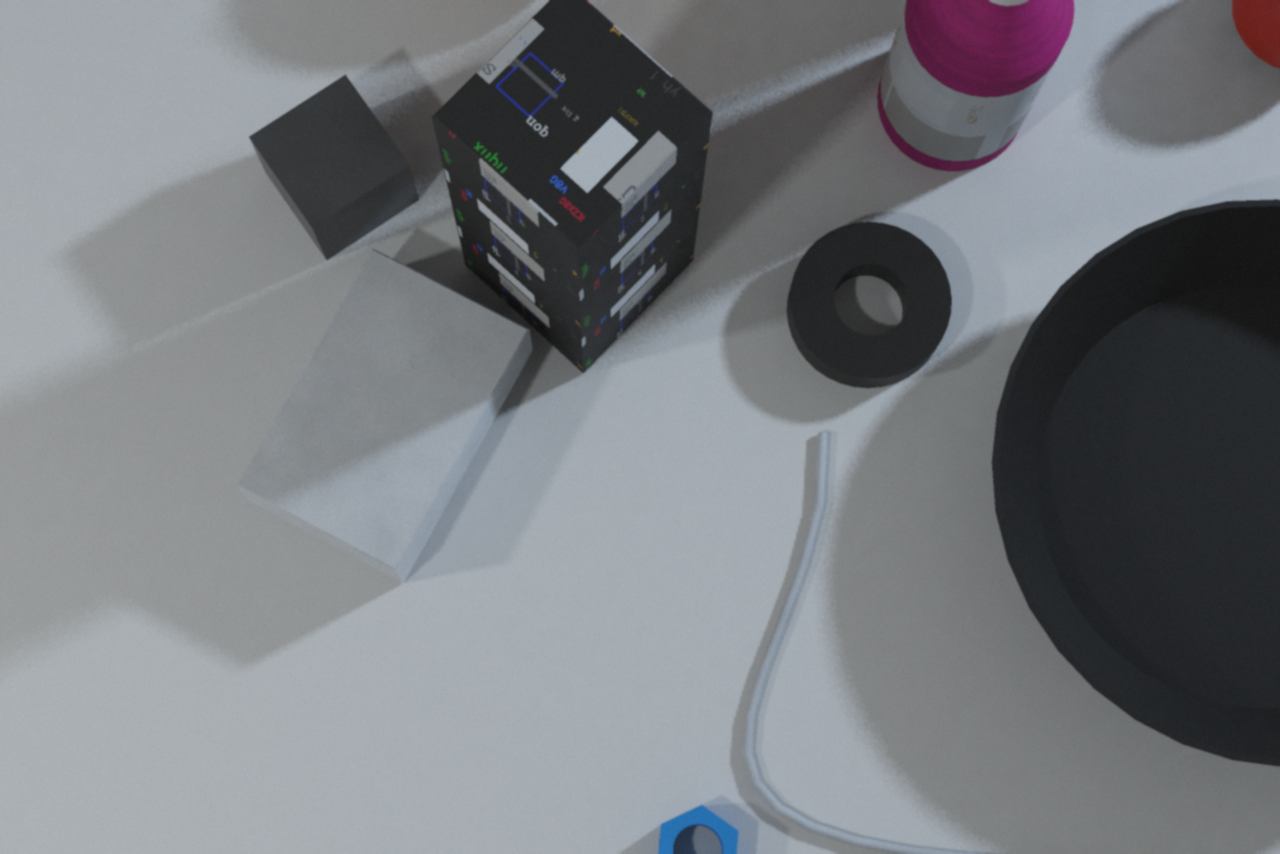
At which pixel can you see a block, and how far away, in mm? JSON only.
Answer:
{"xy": [335, 167], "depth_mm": 948}

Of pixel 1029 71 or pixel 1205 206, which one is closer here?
pixel 1029 71

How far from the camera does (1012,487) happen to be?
3.086 feet

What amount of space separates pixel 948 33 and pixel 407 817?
392 mm

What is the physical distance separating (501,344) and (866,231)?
0.168 meters

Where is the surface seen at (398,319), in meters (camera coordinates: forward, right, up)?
(0.945, -0.102, 0.045)

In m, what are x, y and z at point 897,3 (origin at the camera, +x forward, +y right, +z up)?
(1.019, 0.117, 0.193)

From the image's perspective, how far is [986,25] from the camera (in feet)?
2.871

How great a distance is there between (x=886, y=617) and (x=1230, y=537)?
0.501 ft

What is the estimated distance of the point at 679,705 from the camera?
95.3 centimetres

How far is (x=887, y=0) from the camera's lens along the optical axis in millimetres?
1019

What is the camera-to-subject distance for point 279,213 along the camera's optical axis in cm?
99.5

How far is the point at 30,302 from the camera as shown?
0.985 m

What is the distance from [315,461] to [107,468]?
4.05 inches

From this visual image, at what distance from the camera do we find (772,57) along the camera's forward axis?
3.323 ft

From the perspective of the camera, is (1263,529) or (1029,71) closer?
(1029,71)

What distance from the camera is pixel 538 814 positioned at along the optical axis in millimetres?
943
